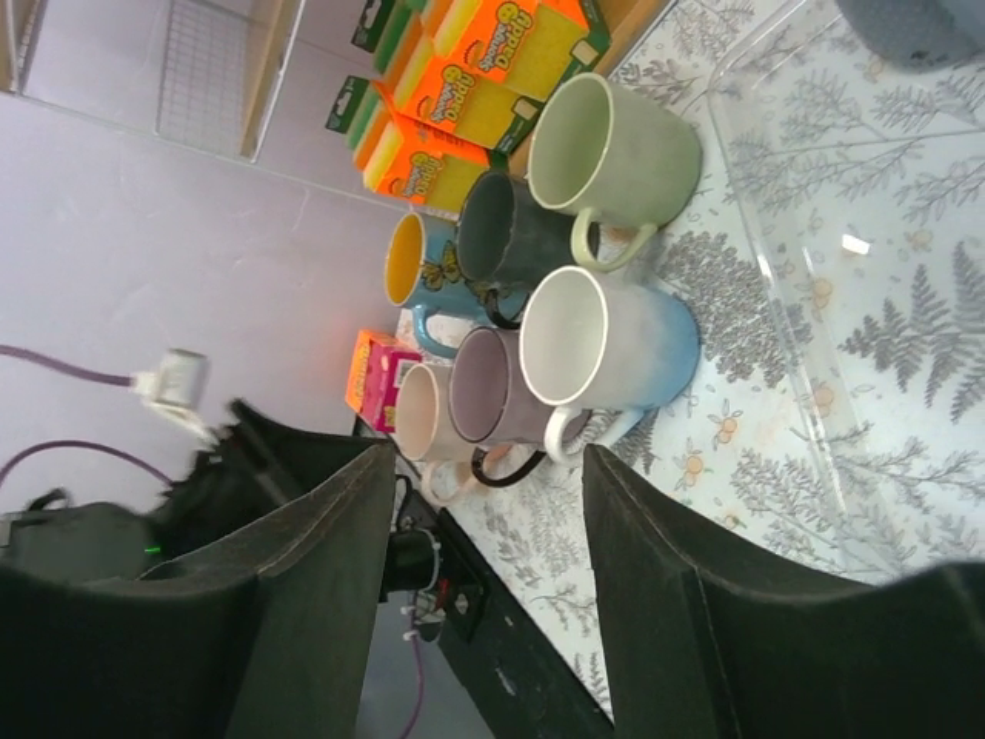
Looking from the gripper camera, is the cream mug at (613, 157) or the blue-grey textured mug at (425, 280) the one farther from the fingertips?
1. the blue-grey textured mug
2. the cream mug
1
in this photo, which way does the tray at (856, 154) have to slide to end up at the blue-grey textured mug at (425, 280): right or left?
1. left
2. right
1
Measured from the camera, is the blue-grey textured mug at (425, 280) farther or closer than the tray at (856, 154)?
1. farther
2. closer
1
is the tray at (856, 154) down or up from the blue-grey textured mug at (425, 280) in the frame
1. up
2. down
1
